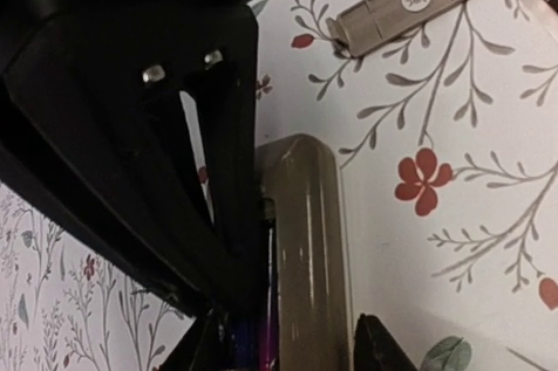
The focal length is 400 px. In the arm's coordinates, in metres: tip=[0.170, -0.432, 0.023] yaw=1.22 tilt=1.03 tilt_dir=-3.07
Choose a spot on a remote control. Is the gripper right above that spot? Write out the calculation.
Remote control: at (308, 254)
Going straight down, the gripper lands at: (288, 332)
Offset right in the picture ≈ 0.005 m
Offset up in the picture ≈ 0.021 m
Picture right, in the arm's axes = (cos(yaw), sin(yaw)) = (cos(1.22), sin(1.22)) = (0.344, 0.939)
Picture up, in the arm's axes = (-sin(yaw), cos(yaw)) = (-0.939, 0.344)
Move = offset right × picture right + offset up × picture up = 0.005 × (0.344, 0.939) + 0.021 × (-0.939, 0.344) = (-0.018, 0.012) m
Goal = tip + move = (0.170, -0.432) + (-0.018, 0.012) = (0.152, -0.420) m
Length of the move = √((-0.018)² + 0.012²) = 0.022 m
Lined up (within 0.02 m)? 0.022 ≥ 0.02, so no
